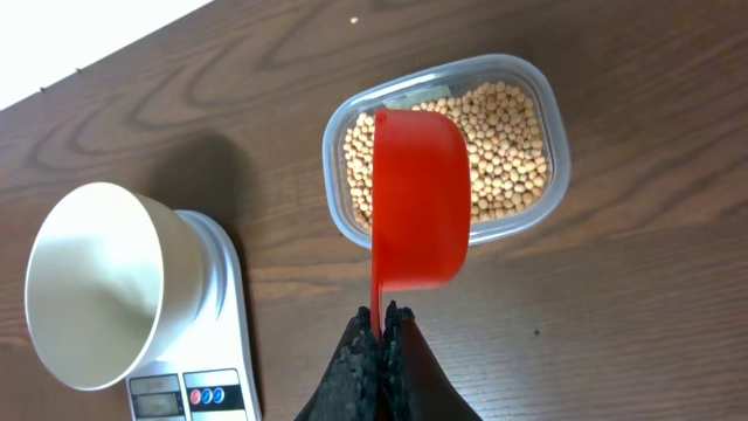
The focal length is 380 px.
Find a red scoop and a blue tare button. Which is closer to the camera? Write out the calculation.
Red scoop: pixel (422, 167), depth ≈ 9.9 cm
Blue tare button: pixel (219, 395), depth ≈ 35.1 cm
Comparison: 9.9 < 35.1
Closer: red scoop
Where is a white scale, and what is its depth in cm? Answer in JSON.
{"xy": [193, 386], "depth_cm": 36.1}
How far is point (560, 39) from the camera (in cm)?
29.7
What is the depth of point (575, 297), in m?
0.274
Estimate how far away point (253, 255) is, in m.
0.377
